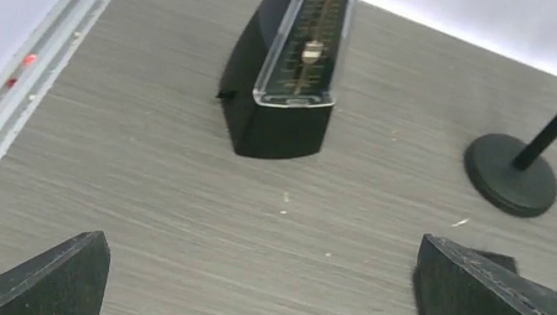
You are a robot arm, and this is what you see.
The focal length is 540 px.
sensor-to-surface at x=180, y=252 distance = 0.437 m
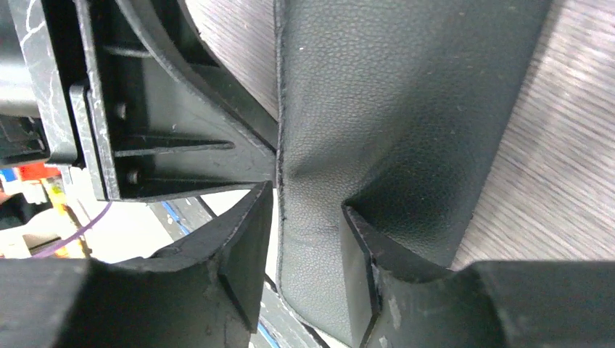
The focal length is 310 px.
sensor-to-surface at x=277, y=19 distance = 0.128 m
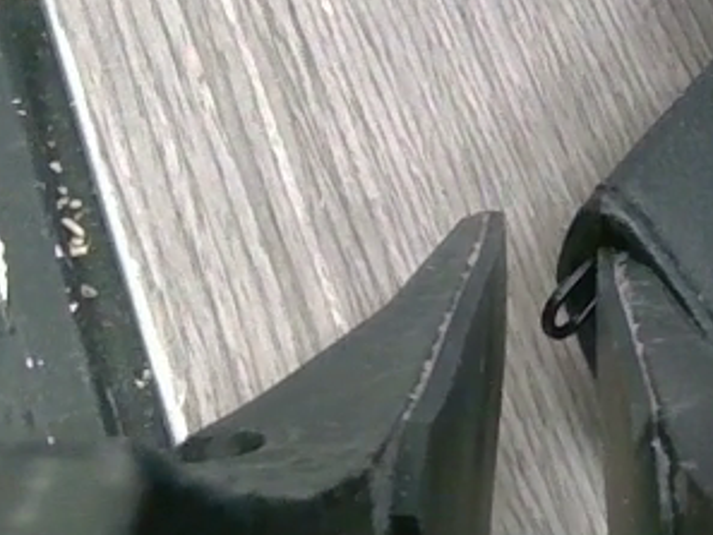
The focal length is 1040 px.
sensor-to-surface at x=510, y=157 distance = 0.199 m
